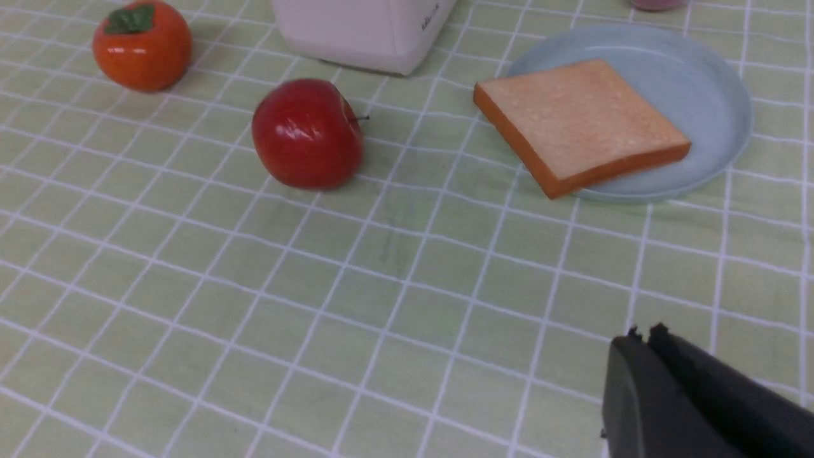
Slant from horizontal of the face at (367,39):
87 degrees
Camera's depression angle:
53 degrees
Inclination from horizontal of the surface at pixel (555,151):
9 degrees
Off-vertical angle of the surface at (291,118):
69 degrees
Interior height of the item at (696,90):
1.5 cm
